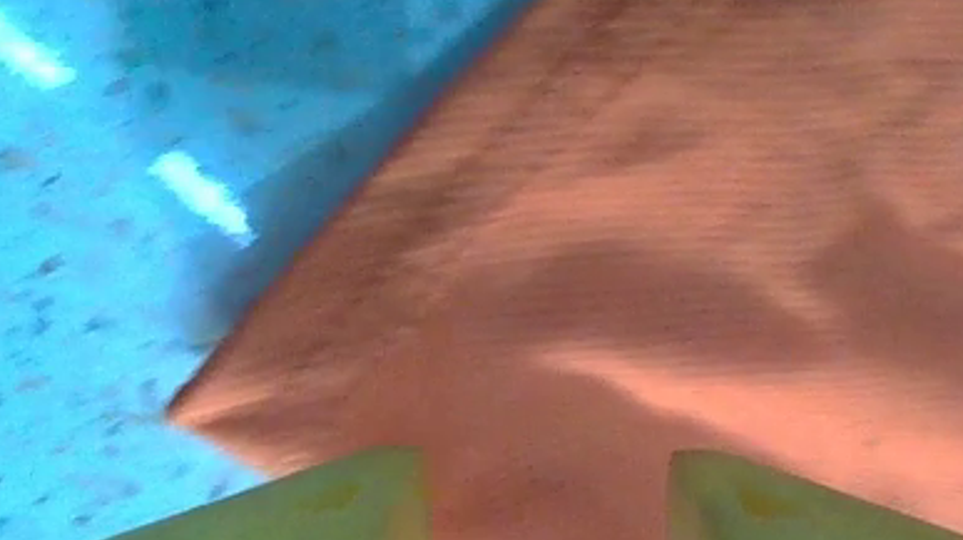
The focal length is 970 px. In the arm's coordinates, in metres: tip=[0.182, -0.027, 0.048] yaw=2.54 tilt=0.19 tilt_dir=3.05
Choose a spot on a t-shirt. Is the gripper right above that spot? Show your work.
T-shirt: at (854, 172)
Where the gripper would land: (498, 296)
Offset right in the image ≈ 0.048 m
Offset up in the image ≈ 0.015 m
Image right, in the arm's axes = (cos(yaw), sin(yaw)) = (cos(2.54), sin(2.54)) = (-0.824, 0.566)
Image up, in the arm's axes = (-sin(yaw), cos(yaw)) = (-0.566, -0.824)
Move = offset right × image right + offset up × image up = 0.048 × (-0.824, 0.566) + 0.015 × (-0.566, -0.824) = (-0.048, 0.015) m
Goal = tip + move = (0.182, -0.027) + (-0.048, 0.015) = (0.134, -0.012) m
Length of the move = √((-0.048)² + 0.015²) = 0.050 m
Lined up (within 0.02 m)? 0.050 ≥ 0.02, so no
